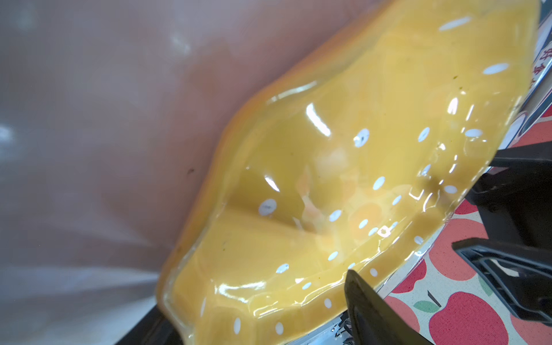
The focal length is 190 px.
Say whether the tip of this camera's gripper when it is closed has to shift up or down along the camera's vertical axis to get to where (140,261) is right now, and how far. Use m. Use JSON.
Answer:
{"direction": "up", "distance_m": 0.017}

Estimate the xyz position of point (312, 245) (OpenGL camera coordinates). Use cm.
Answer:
(2.5, -4.4, -11.9)

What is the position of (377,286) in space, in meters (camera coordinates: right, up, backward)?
(0.083, -0.087, -0.152)

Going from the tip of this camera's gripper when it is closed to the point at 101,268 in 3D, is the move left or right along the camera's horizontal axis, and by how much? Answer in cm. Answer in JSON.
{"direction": "left", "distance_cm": 5.9}

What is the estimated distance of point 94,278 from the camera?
0.069 meters

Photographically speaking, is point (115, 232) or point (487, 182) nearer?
point (115, 232)

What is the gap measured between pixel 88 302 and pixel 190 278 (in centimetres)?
3.6

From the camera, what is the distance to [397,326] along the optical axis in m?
0.061

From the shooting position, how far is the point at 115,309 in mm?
80

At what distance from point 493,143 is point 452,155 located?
0.069ft

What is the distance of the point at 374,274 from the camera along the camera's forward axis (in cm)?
15.8

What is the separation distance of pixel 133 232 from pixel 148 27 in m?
0.060

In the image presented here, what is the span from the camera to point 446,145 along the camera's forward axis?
123 mm

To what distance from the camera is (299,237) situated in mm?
108

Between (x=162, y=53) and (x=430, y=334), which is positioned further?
(x=430, y=334)

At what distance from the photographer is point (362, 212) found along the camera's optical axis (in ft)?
0.420

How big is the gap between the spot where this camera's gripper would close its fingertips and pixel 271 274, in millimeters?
21

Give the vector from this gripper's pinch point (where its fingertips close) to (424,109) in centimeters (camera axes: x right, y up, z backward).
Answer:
(7.7, 7.8, -0.2)

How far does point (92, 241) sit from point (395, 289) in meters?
0.895

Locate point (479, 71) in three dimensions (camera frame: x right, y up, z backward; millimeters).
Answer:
(99, 43, -91)

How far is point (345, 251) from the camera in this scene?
0.144 metres

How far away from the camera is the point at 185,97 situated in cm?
5.4

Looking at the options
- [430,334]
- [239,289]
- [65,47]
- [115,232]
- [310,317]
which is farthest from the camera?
[430,334]

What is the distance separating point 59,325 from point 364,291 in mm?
114

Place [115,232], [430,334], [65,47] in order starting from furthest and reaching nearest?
[430,334] > [115,232] > [65,47]

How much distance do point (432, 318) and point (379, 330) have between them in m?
0.825
